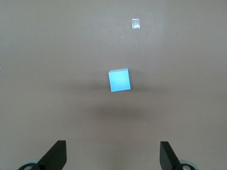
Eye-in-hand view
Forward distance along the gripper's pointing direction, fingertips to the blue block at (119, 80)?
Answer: 32.8 cm.
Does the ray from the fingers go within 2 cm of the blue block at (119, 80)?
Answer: No.
